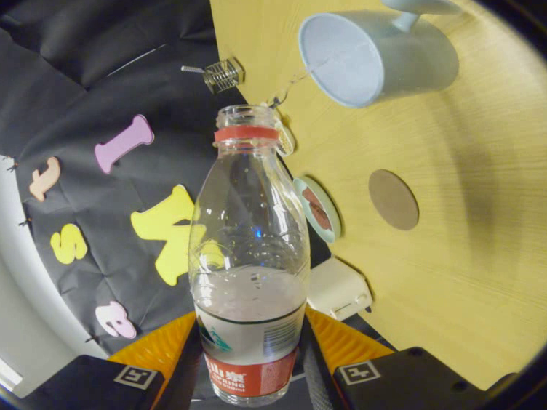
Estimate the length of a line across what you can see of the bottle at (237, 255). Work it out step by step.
True span ≈ 5.5 cm
Opposite edges: (188, 255), (309, 255)
Apparent span = 309 - 188 = 121 px
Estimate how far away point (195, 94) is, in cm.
77.7
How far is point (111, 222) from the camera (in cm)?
81.1
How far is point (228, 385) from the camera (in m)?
0.100
